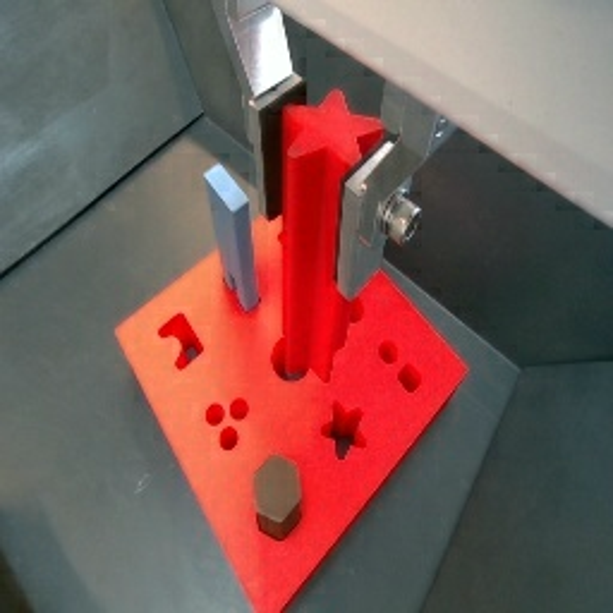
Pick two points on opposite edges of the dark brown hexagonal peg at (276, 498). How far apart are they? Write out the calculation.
True size ≈ 2.7 cm
Opposite edges: (257, 498), (300, 498)
Size in the image = 300 − 257 = 43 px
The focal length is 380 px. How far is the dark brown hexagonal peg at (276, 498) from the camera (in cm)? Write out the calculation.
Distance = focal length × true size ÷ size in the image = 380 × 2.7 ÷ 43 = 23.9 cm
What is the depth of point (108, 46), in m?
0.484
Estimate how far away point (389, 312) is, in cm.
35.6
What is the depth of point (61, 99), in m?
0.454
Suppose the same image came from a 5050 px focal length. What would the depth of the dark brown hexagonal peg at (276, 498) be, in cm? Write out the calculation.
Distance = focal length × true size ÷ size in the image = 5050 × 2.7 ÷ 43 = 317.1 cm
